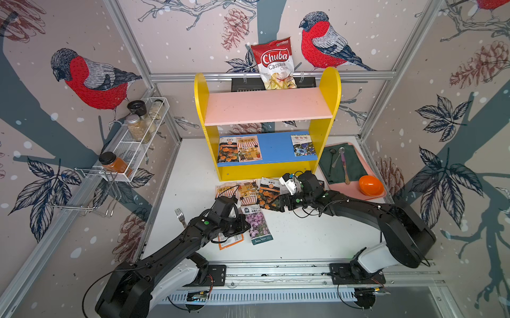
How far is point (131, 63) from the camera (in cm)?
86.1
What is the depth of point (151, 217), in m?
0.955
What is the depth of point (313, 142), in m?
1.009
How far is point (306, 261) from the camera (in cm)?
80.0
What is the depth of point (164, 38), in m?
0.832
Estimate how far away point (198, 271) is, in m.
0.634
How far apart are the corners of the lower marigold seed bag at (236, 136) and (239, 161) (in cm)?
16.1
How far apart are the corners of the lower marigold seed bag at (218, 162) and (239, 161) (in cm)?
10.1
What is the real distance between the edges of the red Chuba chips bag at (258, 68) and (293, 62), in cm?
16.6
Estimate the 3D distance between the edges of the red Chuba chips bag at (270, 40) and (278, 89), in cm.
21.0
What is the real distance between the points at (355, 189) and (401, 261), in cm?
55.3
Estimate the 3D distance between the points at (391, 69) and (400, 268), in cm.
89.4
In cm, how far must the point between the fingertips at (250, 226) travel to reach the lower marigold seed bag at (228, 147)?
40.2
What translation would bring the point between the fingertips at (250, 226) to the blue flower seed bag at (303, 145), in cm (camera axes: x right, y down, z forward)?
26.5, -35.2, 17.9
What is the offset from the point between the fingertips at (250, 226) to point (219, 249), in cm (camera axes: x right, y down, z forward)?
-13.0, 9.4, -0.4
